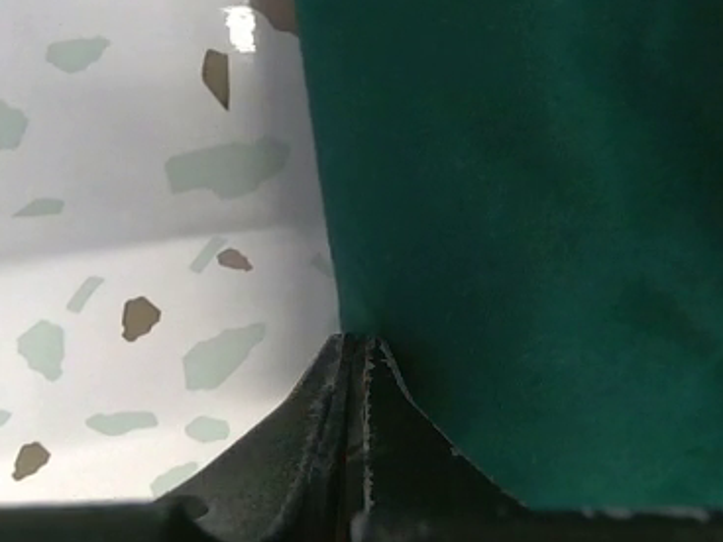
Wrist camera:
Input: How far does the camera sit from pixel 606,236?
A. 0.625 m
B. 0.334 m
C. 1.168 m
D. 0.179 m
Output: D.
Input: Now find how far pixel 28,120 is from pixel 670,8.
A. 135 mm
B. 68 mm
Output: A.
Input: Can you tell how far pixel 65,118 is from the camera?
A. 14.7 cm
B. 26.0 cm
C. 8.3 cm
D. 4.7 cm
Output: A.
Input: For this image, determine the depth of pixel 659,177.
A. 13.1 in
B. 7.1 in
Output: B.
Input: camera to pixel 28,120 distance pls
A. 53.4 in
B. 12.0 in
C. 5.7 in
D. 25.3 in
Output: C.
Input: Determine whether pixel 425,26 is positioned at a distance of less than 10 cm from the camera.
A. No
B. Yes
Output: A.
